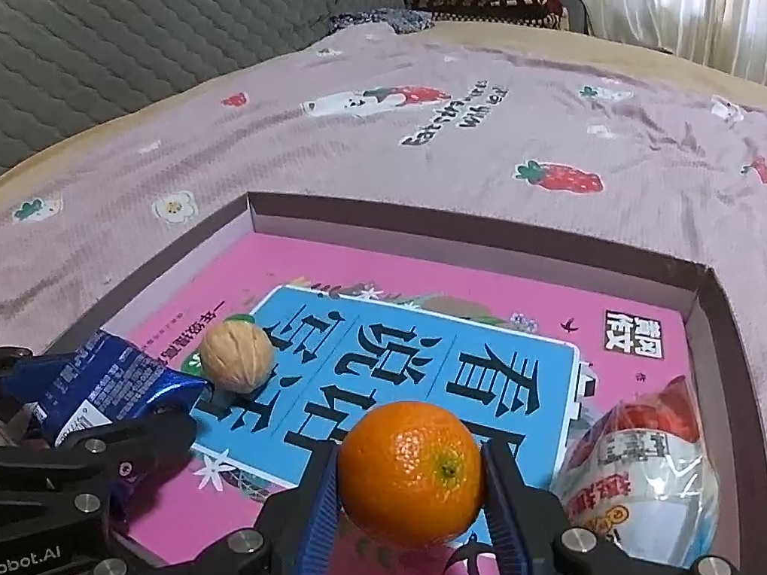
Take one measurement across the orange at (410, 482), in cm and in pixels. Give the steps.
Physical size: about 3.7 cm
Endpoints: (410, 401), (410, 549)
Apparent size = 549 - 401 = 148 px
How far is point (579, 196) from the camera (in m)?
0.34
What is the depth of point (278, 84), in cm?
59.1
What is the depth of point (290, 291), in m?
0.26
